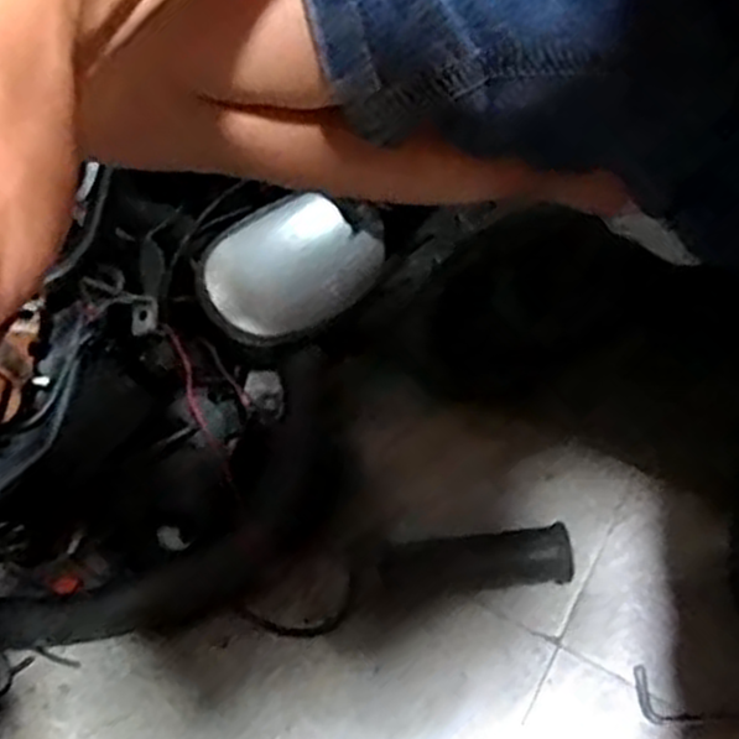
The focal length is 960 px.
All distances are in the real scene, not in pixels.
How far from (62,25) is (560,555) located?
17.63 inches

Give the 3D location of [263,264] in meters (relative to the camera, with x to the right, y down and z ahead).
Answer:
(-0.069, -0.068, 0.626)

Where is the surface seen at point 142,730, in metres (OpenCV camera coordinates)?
(-0.132, 0.210, 0.568)

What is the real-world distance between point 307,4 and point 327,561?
38.0 centimetres

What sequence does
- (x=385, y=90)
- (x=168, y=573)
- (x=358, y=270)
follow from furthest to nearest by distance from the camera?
(x=358, y=270), (x=168, y=573), (x=385, y=90)

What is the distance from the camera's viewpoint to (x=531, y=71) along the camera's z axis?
1.184 ft

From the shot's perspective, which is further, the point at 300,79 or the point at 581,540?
the point at 581,540

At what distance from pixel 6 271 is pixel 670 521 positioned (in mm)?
516

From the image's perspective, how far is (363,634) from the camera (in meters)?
0.59

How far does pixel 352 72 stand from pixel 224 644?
0.38 metres

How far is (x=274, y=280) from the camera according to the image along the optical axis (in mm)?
625

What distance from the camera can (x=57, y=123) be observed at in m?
0.21

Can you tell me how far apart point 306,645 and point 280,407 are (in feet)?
0.54

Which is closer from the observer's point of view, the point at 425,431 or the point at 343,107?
the point at 343,107

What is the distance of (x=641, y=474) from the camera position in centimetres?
63.4

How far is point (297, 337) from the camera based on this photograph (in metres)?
0.62

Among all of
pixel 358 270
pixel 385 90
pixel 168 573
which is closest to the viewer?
pixel 385 90

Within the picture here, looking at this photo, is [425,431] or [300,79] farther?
[425,431]

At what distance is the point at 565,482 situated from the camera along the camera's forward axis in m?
0.63

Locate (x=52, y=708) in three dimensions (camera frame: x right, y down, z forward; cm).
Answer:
(-18.7, 20.0, 57.5)

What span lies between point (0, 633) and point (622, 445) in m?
0.40

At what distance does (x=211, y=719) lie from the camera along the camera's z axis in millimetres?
571

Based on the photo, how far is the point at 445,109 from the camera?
35.4 centimetres
